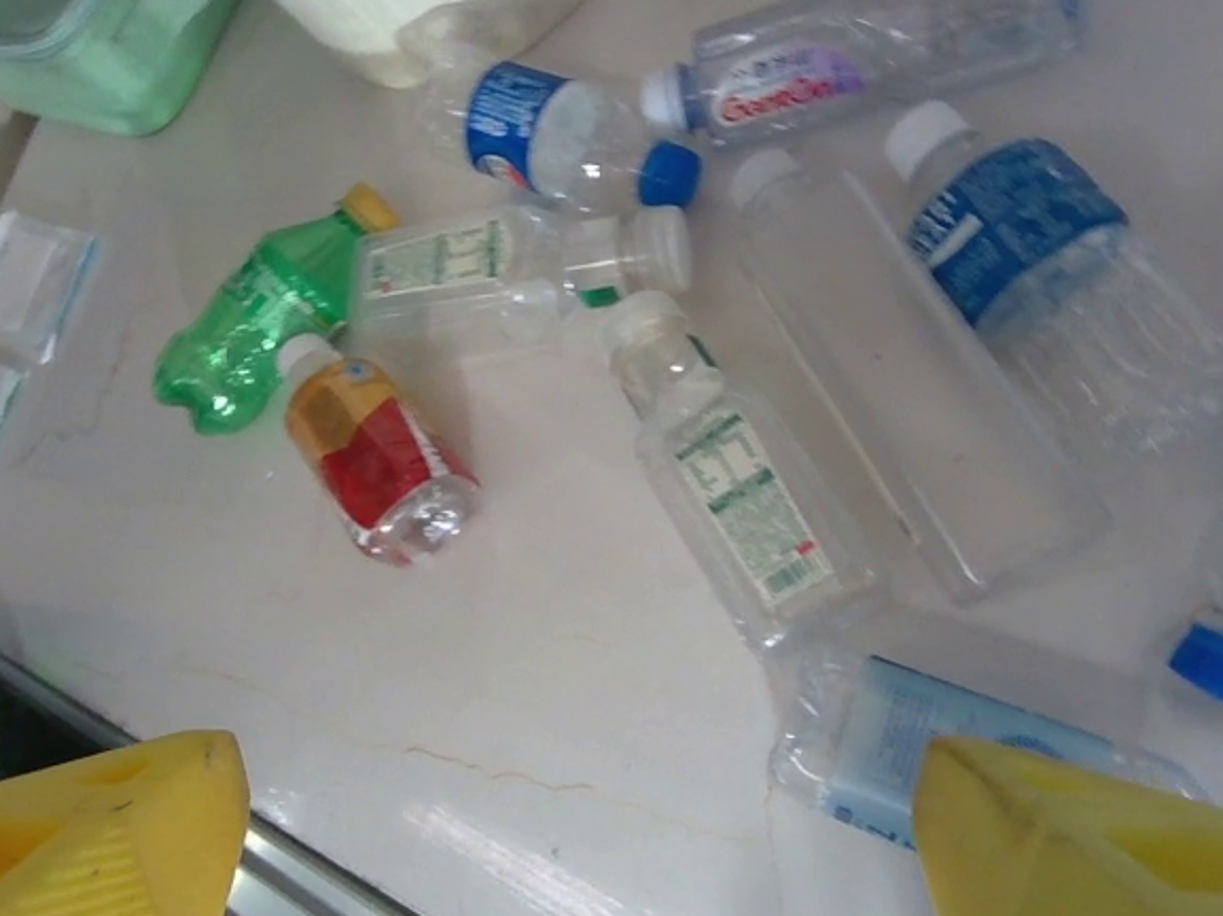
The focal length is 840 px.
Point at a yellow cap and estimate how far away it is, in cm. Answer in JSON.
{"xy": [365, 206], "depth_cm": 43.8}
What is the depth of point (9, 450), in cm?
56.6
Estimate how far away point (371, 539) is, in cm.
37.3
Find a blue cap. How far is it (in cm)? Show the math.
Pixel: (670, 170)
Edge pixels: (641, 172), (698, 176)
Size in the image = sqrt((698 - 641)**2 + (176 - 172)**2) = 57 px
Physical size ~ 2.7 cm
Depth = focal length * physical size / size in the image = 840 * 2.7 / 57 = 39.8 cm
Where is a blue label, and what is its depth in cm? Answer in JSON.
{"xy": [1024, 202], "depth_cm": 29.2}
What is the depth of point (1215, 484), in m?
0.30
